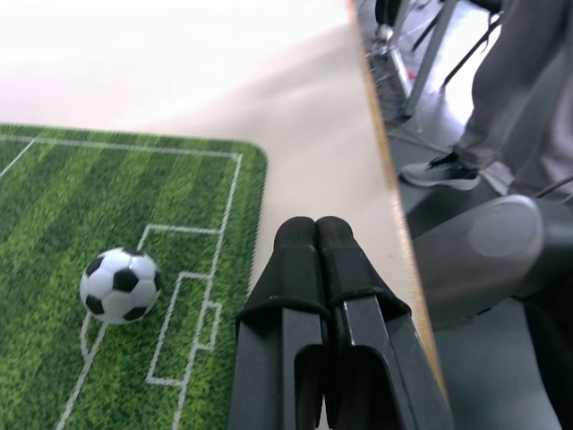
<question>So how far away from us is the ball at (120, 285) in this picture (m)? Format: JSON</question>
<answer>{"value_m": 0.112}</answer>
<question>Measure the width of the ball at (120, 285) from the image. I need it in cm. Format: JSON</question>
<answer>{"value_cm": 2.5}</answer>
